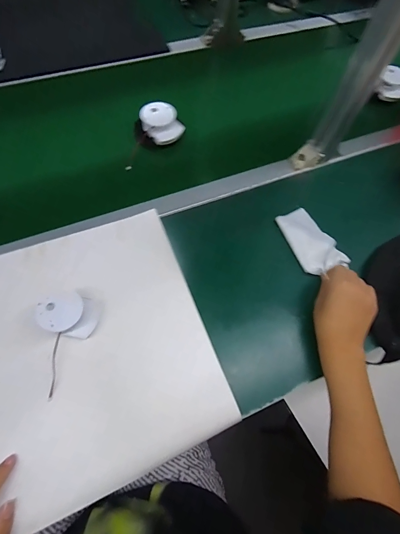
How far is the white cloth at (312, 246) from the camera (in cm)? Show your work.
Endpoints: (278, 216), (324, 273)
Physical span ≈ 12.9 cm
Apparent span = √((324 - 278)² + (273 - 216)²) = 73 px
Focal length ≈ 300 px
Distance = focal length × physical span / apparent span = 300 × 12.9 / 73 = 53.0 cm
